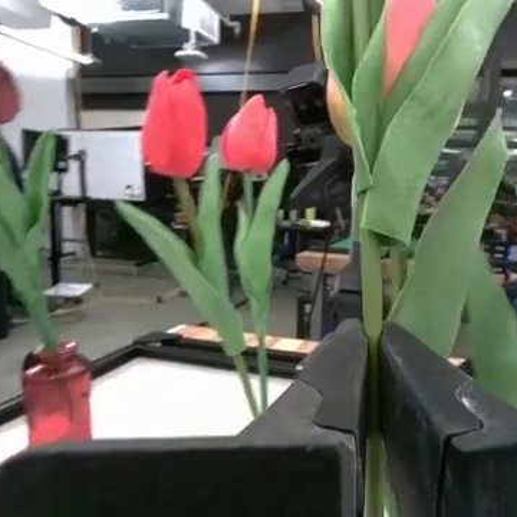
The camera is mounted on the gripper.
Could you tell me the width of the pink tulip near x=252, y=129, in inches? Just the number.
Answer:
1.4
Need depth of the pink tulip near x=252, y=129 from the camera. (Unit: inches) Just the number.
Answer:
12.3
